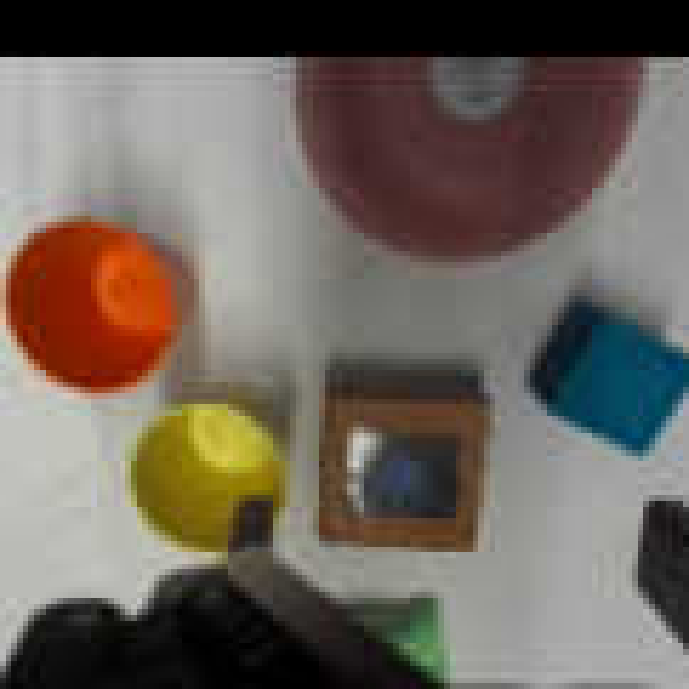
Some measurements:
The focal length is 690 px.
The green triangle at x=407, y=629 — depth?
I'd estimate 40.7 cm.
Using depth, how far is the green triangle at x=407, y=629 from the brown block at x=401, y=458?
Best guess: 12.1 cm.
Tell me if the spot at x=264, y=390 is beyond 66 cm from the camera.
No
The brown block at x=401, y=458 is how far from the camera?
36.6 cm from the camera.
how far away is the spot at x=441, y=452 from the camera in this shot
36.5 cm.
